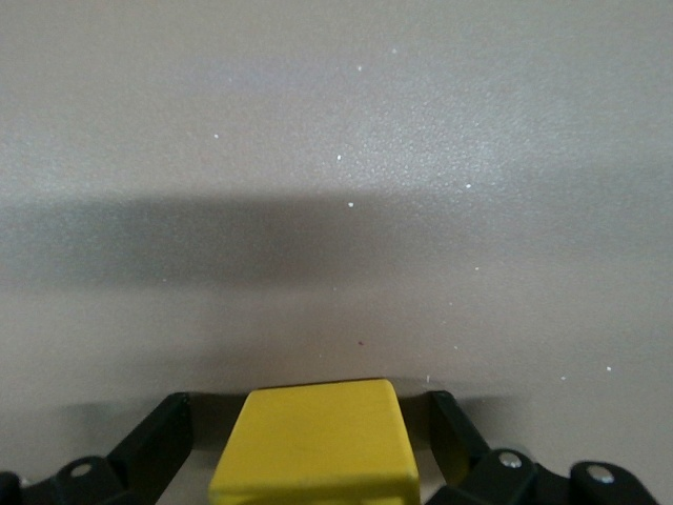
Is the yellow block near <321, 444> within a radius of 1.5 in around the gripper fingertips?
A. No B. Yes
A

